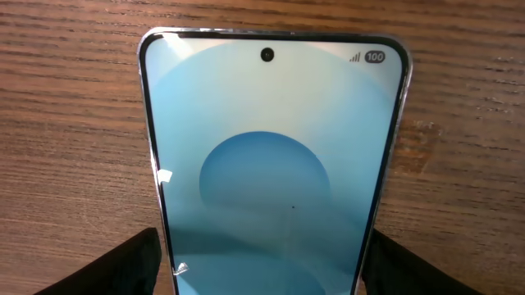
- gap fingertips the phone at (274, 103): 2.0 in.
